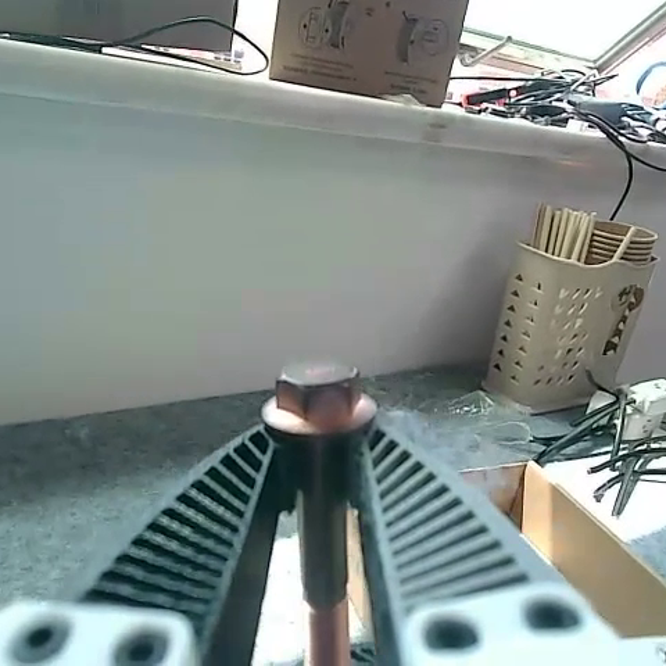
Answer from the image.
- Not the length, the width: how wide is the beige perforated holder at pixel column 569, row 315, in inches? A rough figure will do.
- 6 inches
